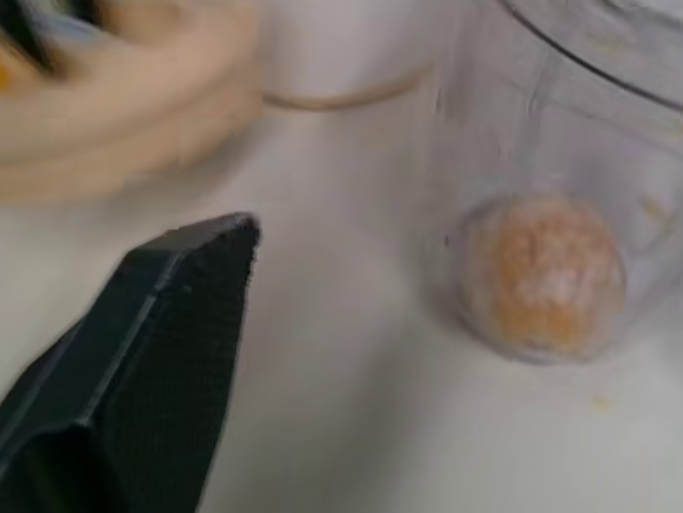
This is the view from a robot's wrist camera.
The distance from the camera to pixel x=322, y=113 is 14 inches.
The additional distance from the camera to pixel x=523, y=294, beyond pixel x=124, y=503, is 7 inches.
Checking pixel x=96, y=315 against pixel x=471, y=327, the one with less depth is pixel x=96, y=315.
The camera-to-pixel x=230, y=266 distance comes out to 4 inches.
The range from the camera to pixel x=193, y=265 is 3 inches.
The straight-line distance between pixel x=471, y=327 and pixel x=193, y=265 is 8 inches.
